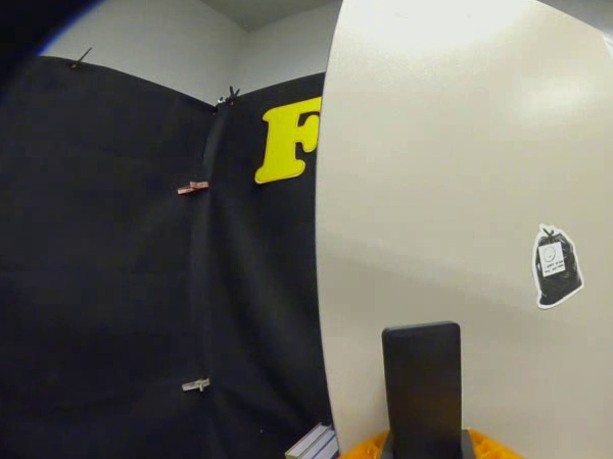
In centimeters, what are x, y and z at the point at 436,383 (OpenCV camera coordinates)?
(5.0, 7.2, 11.6)

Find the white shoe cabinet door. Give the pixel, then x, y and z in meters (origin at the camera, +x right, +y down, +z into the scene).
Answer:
(485, 167), at (0.090, -0.041, 0.156)

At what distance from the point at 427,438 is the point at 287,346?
2.585 feet

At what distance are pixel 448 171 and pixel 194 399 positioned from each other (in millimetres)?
1058

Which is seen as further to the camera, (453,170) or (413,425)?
(453,170)

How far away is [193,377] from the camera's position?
92.6 cm

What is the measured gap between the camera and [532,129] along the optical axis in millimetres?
154

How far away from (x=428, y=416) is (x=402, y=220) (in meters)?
0.105

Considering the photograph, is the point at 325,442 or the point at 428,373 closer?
the point at 428,373

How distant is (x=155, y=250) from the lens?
37.79 inches

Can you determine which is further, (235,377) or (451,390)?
(235,377)

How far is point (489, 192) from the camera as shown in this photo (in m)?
0.154

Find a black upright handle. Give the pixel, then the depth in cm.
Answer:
(421, 392), 11.5 cm

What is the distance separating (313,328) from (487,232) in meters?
0.739

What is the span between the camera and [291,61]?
1197 millimetres

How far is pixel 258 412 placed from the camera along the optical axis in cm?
85.6

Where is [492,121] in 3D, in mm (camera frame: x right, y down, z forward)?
(96, -75, 159)

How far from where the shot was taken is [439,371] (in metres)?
0.117

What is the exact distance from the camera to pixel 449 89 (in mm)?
167
